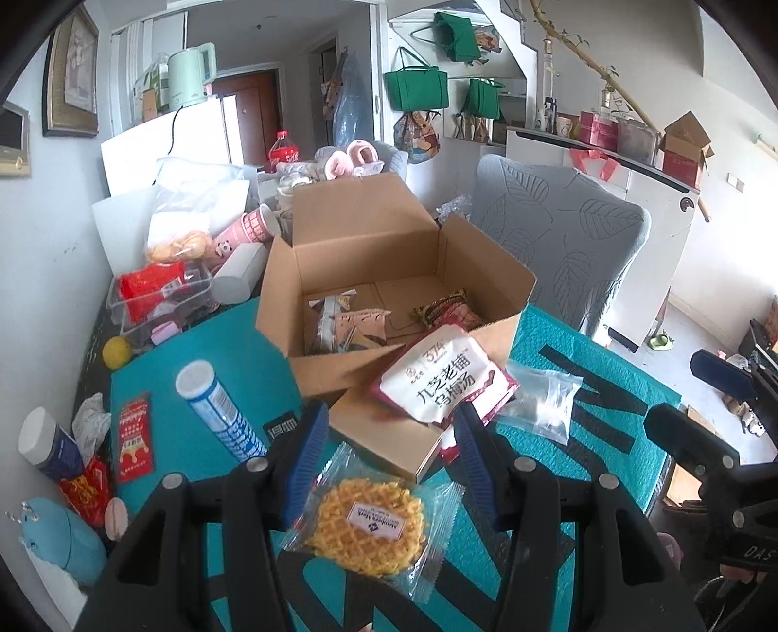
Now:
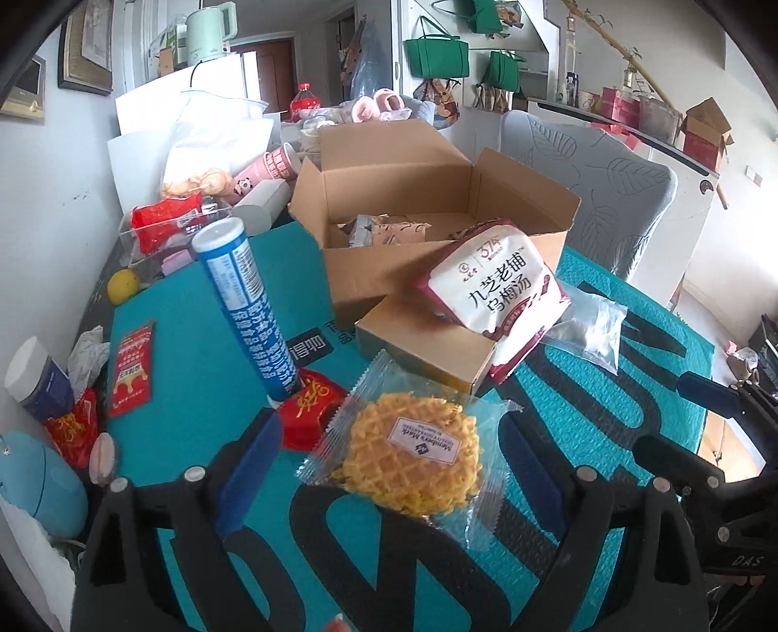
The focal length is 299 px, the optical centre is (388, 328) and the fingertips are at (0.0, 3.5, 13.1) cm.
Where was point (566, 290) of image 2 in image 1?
[515, 374]
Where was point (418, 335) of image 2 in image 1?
[376, 425]
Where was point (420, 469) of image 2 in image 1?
[371, 543]
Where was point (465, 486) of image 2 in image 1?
[408, 555]
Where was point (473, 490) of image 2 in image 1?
[416, 556]
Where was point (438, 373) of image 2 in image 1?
[388, 465]
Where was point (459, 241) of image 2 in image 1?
[407, 343]
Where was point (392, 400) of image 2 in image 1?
[350, 486]
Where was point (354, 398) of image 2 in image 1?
[320, 483]
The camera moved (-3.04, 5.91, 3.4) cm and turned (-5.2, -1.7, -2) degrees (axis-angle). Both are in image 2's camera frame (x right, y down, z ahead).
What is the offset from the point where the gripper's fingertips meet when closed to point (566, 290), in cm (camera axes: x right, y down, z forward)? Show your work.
Same point in image 1: (515, 374)
Lens distortion: too large to triangulate
Depth ≈ 24.7 cm
Right of the camera ≈ 17.0 cm
Down from the camera ≈ -3.6 cm
From the fingertips = (right, down, depth) - fingertips = (17.0, -3.6, 24.7) - (0.0, 3.5, 13.1) = (17.0, -7.1, 11.6) cm
Between the fingers? no
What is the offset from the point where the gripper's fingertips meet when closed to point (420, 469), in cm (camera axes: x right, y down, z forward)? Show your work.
Same point in image 1: (371, 543)
Lens distortion: too large to triangulate
Depth ≈ 15.8 cm
Right of the camera ≈ 1.9 cm
Down from the camera ≈ 8.1 cm
From the fingertips = (right, down, depth) - fingertips = (1.9, 8.1, 15.8) - (0.0, 3.5, 13.1) = (1.9, 4.6, 2.7) cm
Between the fingers? no
